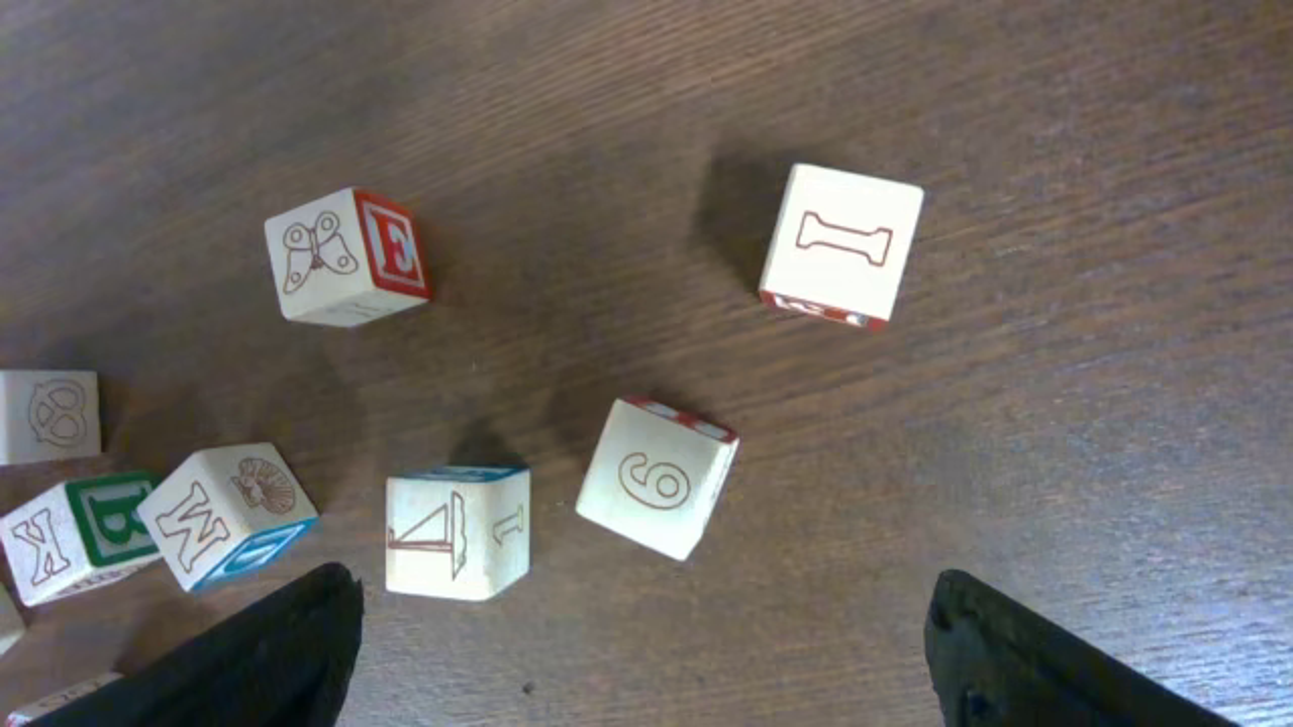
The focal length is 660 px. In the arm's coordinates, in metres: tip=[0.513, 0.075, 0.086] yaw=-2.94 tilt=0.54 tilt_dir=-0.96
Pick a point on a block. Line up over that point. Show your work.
Block: at (667, 453)
Going straight down, the gripper lands at: (703, 523)
Error right in the image: about -0.008 m
Error up in the image: about 0.016 m
Image right, in the arm's axes = (cos(yaw), sin(yaw)) = (cos(-2.94), sin(-2.94)) = (-0.980, -0.200)
Image up, in the arm's axes = (-sin(yaw), cos(yaw)) = (0.200, -0.980)
Move = error right * image right + error up * image up = -0.008 * (-0.980, -0.200) + 0.016 * (0.200, -0.980) = (0.011, -0.014) m
Target = tip + move = (0.513, 0.075) + (0.011, -0.014) = (0.524, 0.061) m
Length of the move = sqrt(0.011^2 + (-0.014)^2) = 0.018 m
Lined up before the move (within 0.02 m)? 0.018 < 0.02, so yes
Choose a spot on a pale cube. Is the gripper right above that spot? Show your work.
Pale cube: at (348, 263)
Going straight down, the gripper lands at: (703, 523)
Error right in the image: about -0.097 m
Error up in the image: about 0.066 m
Image right, in the arm's axes = (cos(yaw), sin(yaw)) = (cos(-2.94), sin(-2.94)) = (-0.980, -0.200)
Image up, in the arm's axes = (-sin(yaw), cos(yaw)) = (0.200, -0.980)
Move = error right * image right + error up * image up = -0.097 * (-0.980, -0.200) + 0.066 * (0.200, -0.980) = (0.108, -0.045) m
Target = tip + move = (0.513, 0.075) + (0.108, -0.045) = (0.621, 0.030) m
Length of the move = sqrt(0.108^2 + (-0.045)^2) = 0.117 m
Lined up (within 0.02 m)? 0.117 >= 0.02, so no
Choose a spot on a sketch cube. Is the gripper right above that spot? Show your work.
Sketch cube: at (227, 513)
Going straight down, the gripper lands at: (703, 523)
Error right in the image: about -0.137 m
Error up in the image: about -0.004 m
Image right, in the arm's axes = (cos(yaw), sin(yaw)) = (cos(-2.94), sin(-2.94)) = (-0.980, -0.200)
Image up, in the arm's axes = (-sin(yaw), cos(yaw)) = (0.200, -0.980)
Move = error right * image right + error up * image up = -0.137 * (-0.980, -0.200) + (-0.004) * (0.200, -0.980) = (0.133, 0.031) m
Target = tip + move = (0.513, 0.075) + (0.133, 0.031) = (0.646, 0.106) m
Length of the move = sqrt(0.133^2 + 0.031^2) = 0.137 m
Lined up (within 0.02 m)? 0.137 >= 0.02, so no
